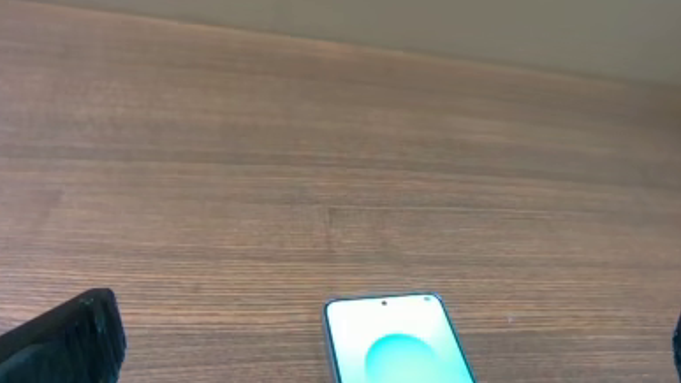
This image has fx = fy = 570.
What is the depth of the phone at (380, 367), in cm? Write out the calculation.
Real span ≈ 6.9 cm
Edges: (332, 370), (466, 362)
Apparent span = √((466 - 332)² + (370 - 362)²) = 134 px
Distance = focal length · real span / apparent span = 570 · 6.9 / 134 = 29.4 cm
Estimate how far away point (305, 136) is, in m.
0.454
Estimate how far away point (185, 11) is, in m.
0.581
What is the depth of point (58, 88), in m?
0.431
